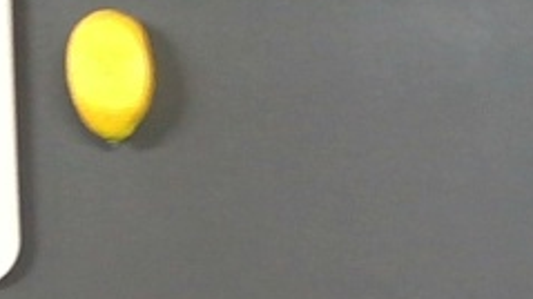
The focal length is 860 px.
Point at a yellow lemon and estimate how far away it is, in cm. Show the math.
Pixel: (110, 52)
Edge pixels: (104, 9), (117, 140)
Size in pixels = √((117 − 104)² + (140 − 9)²) = 132 px
Physical size ≈ 8.5 cm
Distance from the camera = focal length × physical size / size in pixels = 860 × 8.5 / 132 = 55.4 cm
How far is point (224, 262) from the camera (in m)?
0.622
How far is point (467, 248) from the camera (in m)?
0.620
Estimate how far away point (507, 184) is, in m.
0.614
